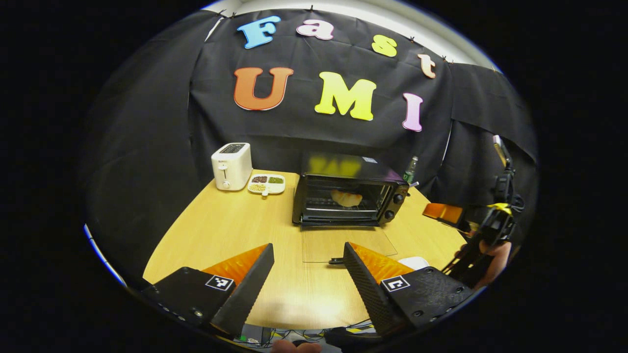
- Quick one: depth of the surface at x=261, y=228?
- 39.5 cm
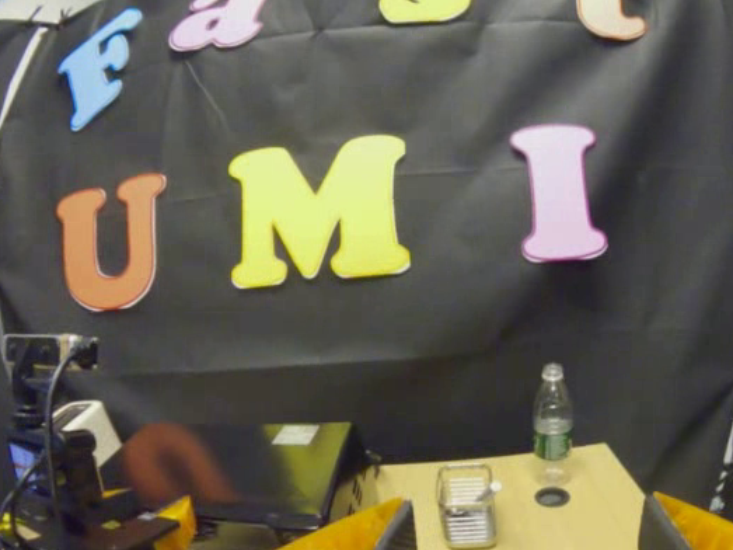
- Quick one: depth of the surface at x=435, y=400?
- 83.8 cm
